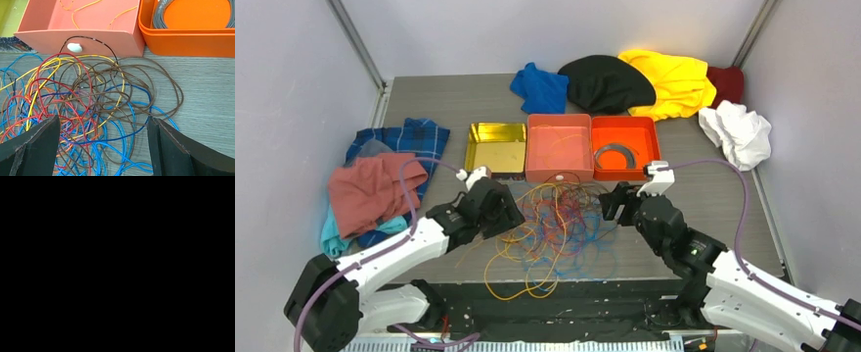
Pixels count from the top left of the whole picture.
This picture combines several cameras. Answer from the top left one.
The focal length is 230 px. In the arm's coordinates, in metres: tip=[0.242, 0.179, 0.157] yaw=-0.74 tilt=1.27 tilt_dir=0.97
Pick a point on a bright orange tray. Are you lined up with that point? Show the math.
Bright orange tray: pixel (211, 42)
Where the gripper would land if lowered vertically: (151, 151)
Gap right in the picture ≈ 0.081 m
Gap up in the picture ≈ 0.109 m
Picture right, in the arm's axes = (cos(yaw), sin(yaw)) = (cos(-0.74), sin(-0.74)) = (0.738, -0.674)
Picture up, in the arm's axes = (-sin(yaw), cos(yaw)) = (0.674, 0.738)
Move = gap right × picture right + gap up × picture up = 0.081 × (0.738, -0.674) + 0.109 × (0.674, 0.738) = (0.133, 0.026) m
New position = tip + move = (0.242, 0.179) + (0.133, 0.026) = (0.375, 0.205) m
Distance to move = √(0.133² + 0.026²) = 0.136 m
Lined up (within 0.02 m)? 0.136 ≥ 0.02, so no
